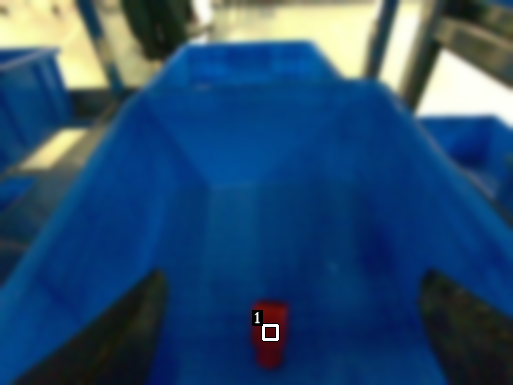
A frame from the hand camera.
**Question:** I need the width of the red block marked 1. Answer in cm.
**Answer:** 3.1 cm

